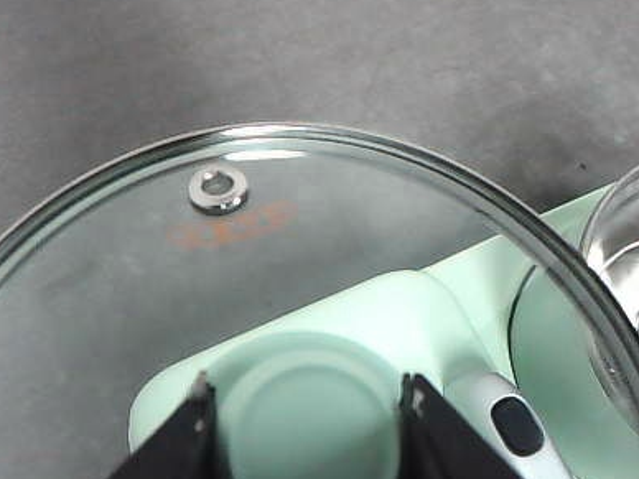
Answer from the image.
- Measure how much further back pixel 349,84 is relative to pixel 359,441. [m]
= 0.390
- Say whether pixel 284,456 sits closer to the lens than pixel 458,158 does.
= Yep.
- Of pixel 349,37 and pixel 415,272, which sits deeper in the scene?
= pixel 349,37
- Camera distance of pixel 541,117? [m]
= 0.499
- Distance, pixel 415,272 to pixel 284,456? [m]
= 0.271
